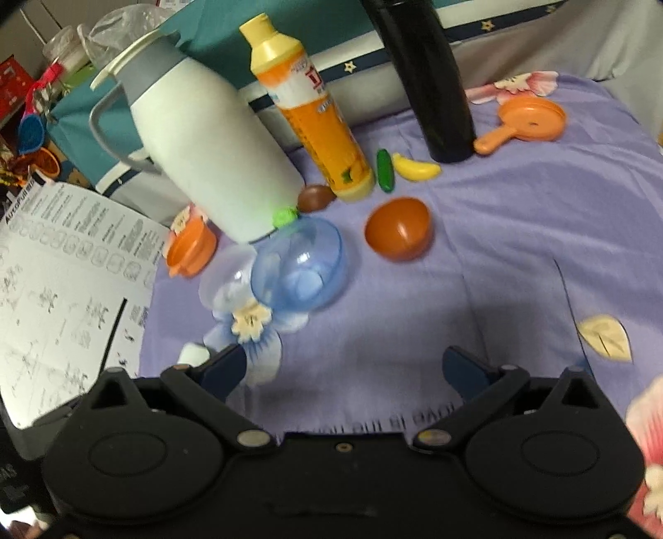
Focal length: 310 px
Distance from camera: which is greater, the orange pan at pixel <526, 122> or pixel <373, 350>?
the orange pan at pixel <526, 122>
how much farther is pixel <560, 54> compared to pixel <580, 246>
roughly 6.2 centimetres
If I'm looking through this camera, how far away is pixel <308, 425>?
roughly 24.3 centimetres
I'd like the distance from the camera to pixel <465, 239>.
roughly 27.1 centimetres
